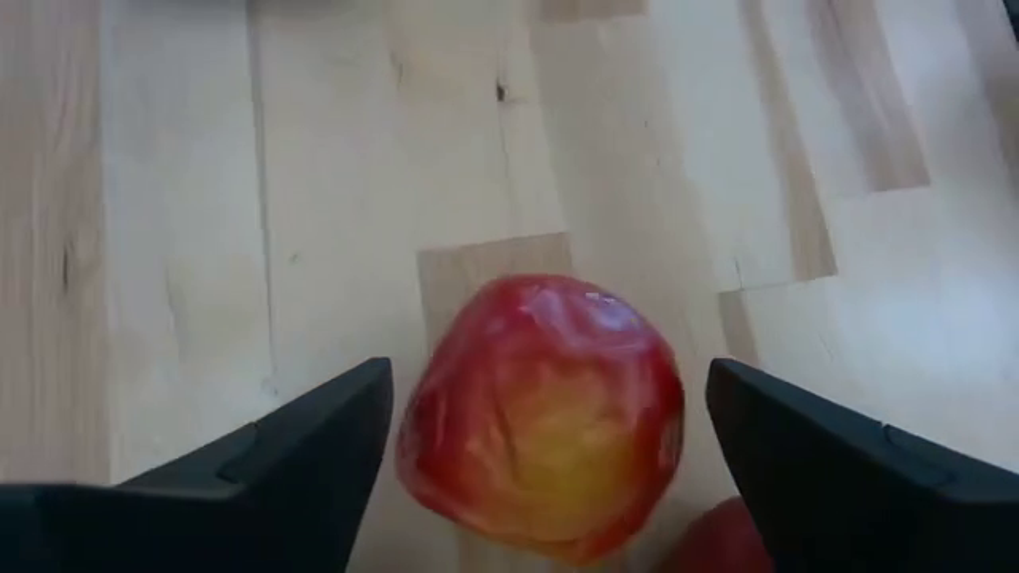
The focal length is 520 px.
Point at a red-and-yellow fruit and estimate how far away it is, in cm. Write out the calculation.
Location: (540, 417)
Endpoints: (491, 538), (612, 296)
Size in the image = sqrt((612 - 491)^2 + (538 - 296)^2) = 271 px
True size ≈ 5.4 cm
Depth = focal length * true size / size in the image = 520 * 5.4 / 271 = 10.4 cm
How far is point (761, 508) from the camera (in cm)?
8.8
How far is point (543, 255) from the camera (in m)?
0.156
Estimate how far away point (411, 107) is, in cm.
16.1
